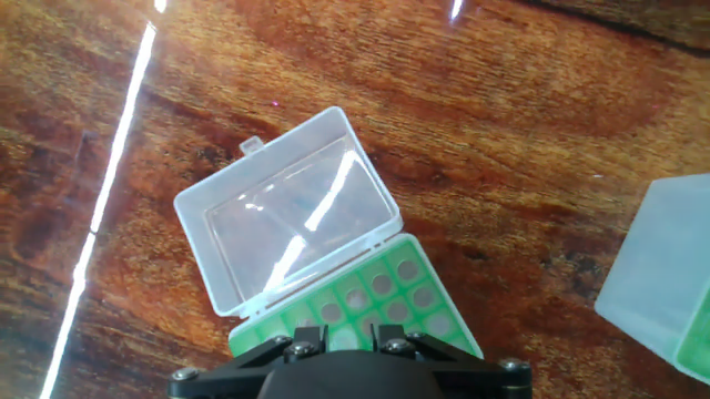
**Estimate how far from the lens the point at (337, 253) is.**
12 inches

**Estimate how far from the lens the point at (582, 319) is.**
16 inches

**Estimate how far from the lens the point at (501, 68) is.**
16 inches

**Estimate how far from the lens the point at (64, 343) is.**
17 inches

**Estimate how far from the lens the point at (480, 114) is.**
16 inches

